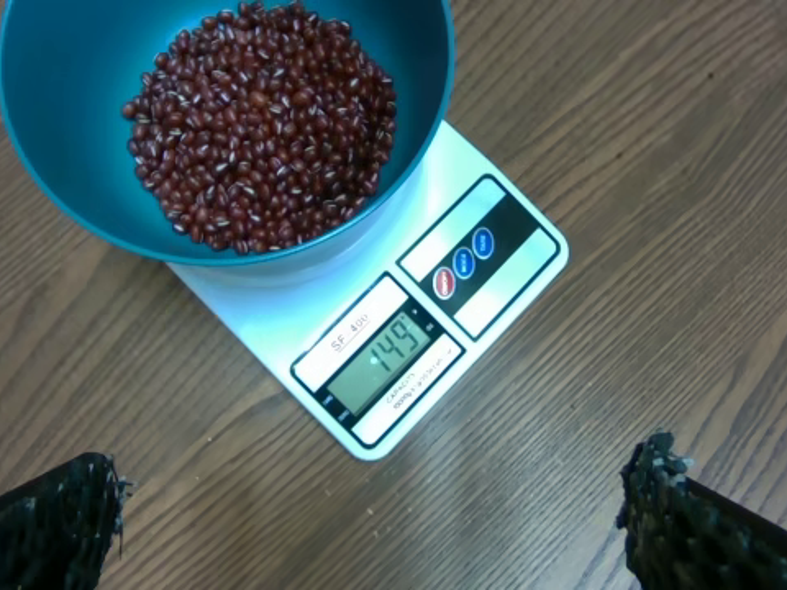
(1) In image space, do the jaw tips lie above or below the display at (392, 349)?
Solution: Below
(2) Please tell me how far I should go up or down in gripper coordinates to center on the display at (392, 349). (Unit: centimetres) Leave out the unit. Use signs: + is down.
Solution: 6.5
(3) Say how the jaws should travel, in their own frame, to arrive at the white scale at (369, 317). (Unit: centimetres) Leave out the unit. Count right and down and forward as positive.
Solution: -0.4, 5.0, 15.7
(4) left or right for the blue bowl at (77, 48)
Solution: left
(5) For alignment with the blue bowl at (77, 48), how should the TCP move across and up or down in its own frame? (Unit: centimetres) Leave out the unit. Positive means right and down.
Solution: -12.8, -6.8
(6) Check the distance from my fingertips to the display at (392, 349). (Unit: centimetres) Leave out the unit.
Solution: 16.4
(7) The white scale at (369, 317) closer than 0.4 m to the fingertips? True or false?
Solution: True
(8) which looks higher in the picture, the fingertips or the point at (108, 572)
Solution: The fingertips
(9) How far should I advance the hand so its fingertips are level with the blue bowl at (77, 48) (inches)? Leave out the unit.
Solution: 7.0
